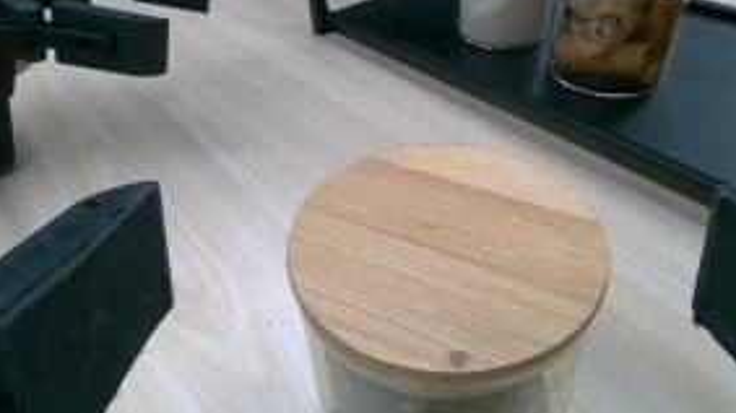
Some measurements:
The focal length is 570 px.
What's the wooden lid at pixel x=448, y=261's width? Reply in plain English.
7 centimeters, roughly.

